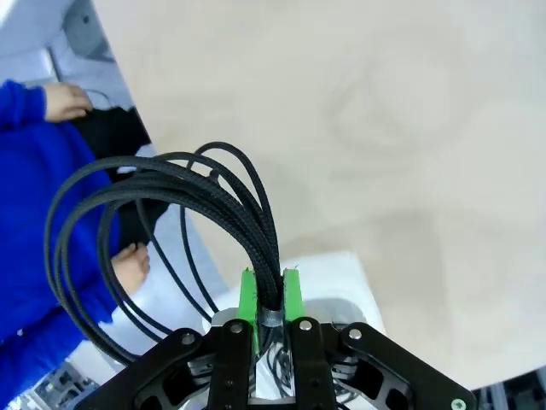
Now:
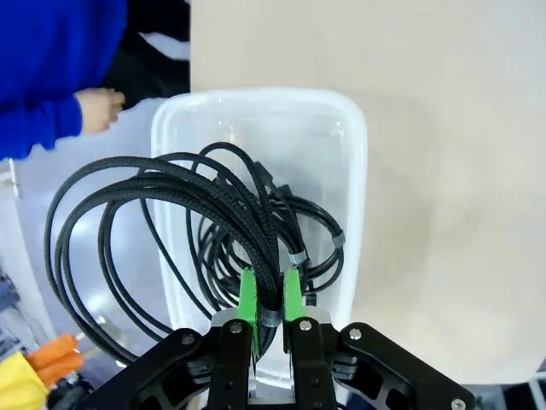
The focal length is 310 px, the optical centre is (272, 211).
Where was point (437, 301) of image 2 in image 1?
[470, 338]
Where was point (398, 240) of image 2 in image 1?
[424, 314]
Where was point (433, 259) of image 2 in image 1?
[457, 315]
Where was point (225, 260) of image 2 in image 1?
hidden
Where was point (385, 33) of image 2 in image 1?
[357, 162]
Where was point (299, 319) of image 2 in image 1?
on the gripper
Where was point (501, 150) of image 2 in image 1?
[492, 219]
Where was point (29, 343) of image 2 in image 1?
out of view
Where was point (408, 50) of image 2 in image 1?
[384, 171]
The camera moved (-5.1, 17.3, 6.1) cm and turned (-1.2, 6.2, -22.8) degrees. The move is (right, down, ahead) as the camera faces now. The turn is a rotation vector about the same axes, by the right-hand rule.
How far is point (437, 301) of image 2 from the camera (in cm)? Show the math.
Match in image 1: (470, 338)
Lens distortion: too large to triangulate
Estimated depth ≈ 36.5 cm
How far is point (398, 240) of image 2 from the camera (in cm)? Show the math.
Match in image 1: (424, 314)
Lens distortion: too large to triangulate
Estimated depth ≈ 36.1 cm
